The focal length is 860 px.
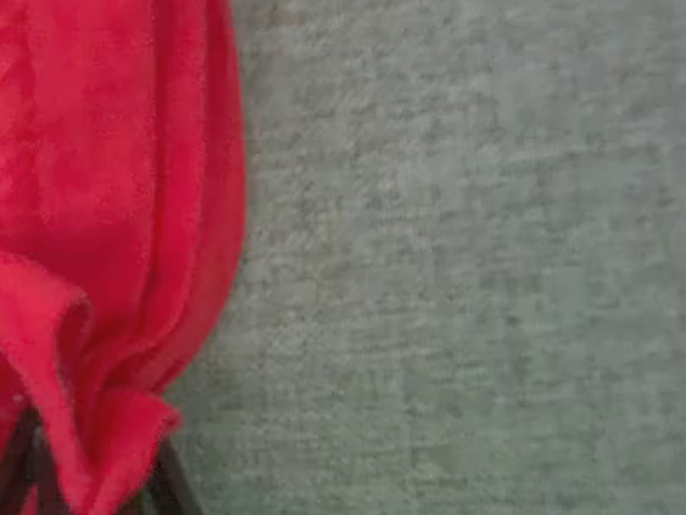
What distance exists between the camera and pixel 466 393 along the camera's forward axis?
98 mm

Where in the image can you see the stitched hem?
[11,42]

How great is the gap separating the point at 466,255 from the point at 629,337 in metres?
0.019

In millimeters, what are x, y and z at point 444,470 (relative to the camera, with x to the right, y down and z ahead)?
(10, 23, 97)

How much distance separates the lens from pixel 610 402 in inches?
3.96

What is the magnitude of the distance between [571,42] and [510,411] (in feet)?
0.135

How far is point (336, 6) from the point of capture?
4.07 inches

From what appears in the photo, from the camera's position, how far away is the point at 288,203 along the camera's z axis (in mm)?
98

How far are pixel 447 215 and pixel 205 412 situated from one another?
34 mm

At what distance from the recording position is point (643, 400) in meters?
0.101

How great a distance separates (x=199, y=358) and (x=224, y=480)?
14mm

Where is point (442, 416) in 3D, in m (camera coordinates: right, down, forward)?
(0.010, 0.017, 0.097)

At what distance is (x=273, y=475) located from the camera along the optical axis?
9.4 centimetres

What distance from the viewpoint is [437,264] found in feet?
0.328

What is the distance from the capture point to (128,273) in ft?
0.297
